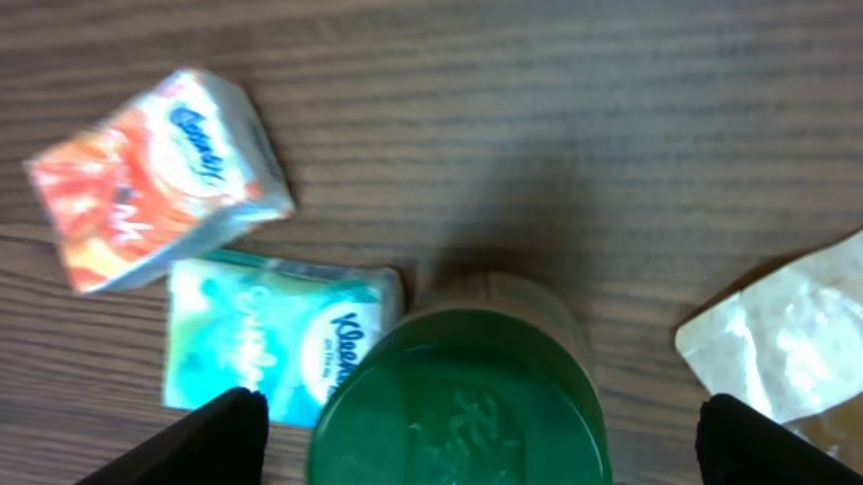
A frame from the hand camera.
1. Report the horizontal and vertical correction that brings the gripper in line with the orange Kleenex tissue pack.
Roughly 11 centimetres to the left and 1 centimetre up.
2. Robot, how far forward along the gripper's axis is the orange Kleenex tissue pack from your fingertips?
About 9 centimetres.
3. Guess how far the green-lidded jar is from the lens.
Approximately 11 centimetres.
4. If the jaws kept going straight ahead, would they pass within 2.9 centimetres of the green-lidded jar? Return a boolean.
true
